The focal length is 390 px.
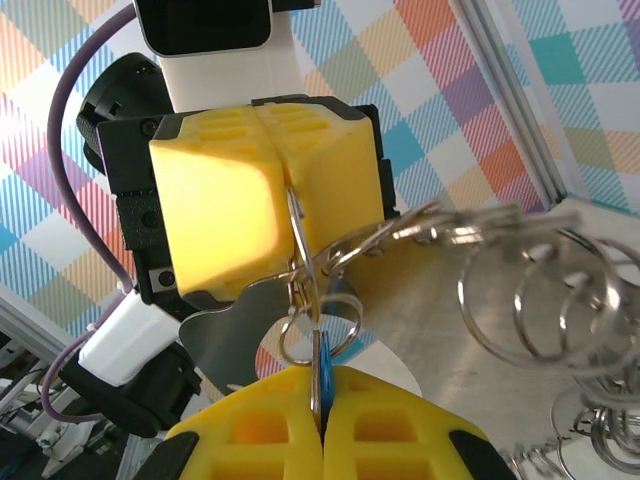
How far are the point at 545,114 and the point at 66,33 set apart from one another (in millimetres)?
848

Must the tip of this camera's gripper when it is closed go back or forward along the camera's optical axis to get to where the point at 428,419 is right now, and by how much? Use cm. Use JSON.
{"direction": "back", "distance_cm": 2.6}

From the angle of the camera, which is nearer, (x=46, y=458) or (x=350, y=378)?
(x=350, y=378)

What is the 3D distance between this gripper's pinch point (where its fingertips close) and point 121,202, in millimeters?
92

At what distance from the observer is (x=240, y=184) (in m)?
0.069

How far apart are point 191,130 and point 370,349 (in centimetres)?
80.7

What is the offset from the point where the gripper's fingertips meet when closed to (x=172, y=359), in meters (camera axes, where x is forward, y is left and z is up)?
(0.357, 0.166, -0.101)

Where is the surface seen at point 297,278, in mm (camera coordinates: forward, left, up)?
(73, 3, -7)

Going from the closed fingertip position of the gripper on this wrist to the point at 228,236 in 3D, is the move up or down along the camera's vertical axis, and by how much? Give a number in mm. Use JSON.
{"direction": "up", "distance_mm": 36}

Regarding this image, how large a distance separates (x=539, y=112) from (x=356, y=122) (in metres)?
0.827

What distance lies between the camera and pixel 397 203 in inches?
32.27

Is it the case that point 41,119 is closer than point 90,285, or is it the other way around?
point 41,119

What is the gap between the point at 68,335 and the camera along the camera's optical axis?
77.6 centimetres

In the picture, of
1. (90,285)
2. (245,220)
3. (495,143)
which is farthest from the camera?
(495,143)

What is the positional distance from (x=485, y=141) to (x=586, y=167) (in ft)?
0.625

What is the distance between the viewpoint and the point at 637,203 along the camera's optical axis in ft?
2.256

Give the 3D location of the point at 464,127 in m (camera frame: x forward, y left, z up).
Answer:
(0.792, -0.302, 0.231)

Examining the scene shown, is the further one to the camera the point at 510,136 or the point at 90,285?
the point at 510,136

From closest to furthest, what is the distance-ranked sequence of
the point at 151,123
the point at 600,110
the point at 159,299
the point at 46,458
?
the point at 151,123 < the point at 159,299 < the point at 600,110 < the point at 46,458

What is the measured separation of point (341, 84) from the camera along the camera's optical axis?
0.717 m

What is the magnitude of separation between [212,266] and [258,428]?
0.032 meters

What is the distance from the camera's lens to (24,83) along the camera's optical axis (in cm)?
62.1

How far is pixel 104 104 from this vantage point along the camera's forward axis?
0.629 ft

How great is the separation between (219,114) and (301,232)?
0.057 m

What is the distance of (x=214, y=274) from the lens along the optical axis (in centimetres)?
7.9

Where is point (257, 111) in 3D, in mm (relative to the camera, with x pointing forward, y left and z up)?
(108, 16, 36)

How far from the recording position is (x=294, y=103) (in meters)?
0.123
